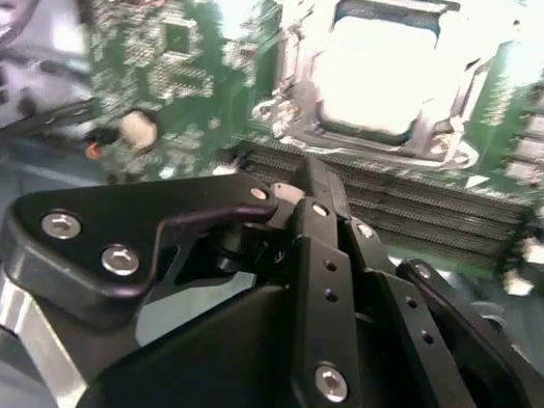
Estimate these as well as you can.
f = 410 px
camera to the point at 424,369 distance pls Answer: 74 millimetres.
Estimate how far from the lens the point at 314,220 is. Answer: 114 millimetres.
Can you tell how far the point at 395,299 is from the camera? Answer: 92 millimetres.
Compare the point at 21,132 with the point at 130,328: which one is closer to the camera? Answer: The point at 130,328.
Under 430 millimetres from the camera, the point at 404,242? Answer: Yes.
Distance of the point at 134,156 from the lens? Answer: 237 millimetres.
